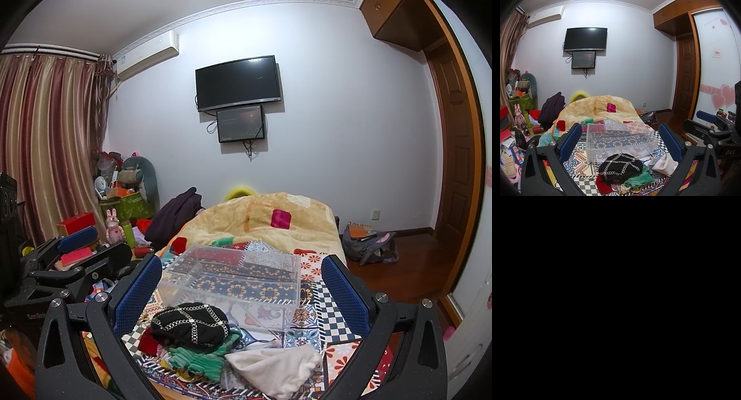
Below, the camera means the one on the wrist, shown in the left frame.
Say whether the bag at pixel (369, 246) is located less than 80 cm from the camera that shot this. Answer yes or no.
no
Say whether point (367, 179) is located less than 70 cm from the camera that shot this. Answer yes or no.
no
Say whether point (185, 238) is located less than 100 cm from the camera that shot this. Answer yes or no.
yes
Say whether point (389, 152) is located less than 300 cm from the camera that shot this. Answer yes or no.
yes
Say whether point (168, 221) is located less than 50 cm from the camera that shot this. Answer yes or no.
no
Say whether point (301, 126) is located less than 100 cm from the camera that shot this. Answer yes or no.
no
